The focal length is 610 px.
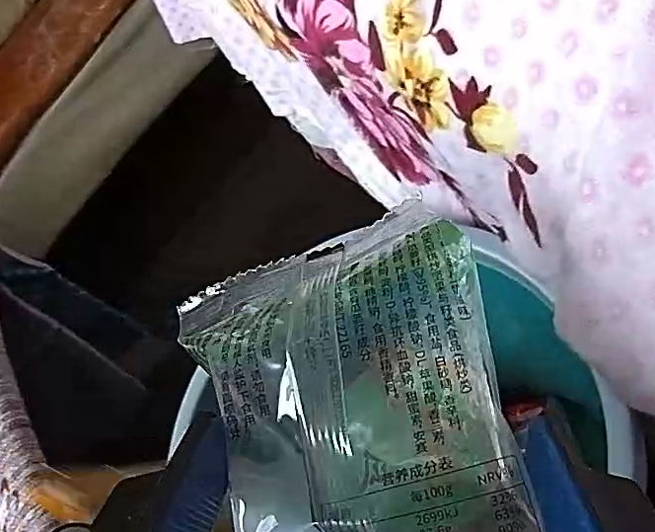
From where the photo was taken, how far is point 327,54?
267mm

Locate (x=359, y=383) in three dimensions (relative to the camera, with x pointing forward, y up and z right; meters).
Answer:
(0.134, -0.026, 0.007)

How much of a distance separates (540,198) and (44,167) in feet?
3.834

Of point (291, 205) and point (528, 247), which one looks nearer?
point (528, 247)

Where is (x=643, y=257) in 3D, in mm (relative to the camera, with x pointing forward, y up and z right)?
(115, 2, 66)

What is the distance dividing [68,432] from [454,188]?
552 millimetres

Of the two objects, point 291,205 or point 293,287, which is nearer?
point 293,287

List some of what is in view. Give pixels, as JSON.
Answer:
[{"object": "clear green wrapper", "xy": [370, 424]}]

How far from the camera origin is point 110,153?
118.6cm

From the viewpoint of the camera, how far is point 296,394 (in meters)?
0.133

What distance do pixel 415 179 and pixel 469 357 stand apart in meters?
0.186

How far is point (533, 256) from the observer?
0.191 meters

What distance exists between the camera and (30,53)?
3.666 ft

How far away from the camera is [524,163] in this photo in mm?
164

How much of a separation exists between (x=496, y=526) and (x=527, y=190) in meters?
0.097

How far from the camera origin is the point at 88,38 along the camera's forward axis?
1.041 meters

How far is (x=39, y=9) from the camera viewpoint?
3.977 ft

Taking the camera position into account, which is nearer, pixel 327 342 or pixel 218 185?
pixel 327 342
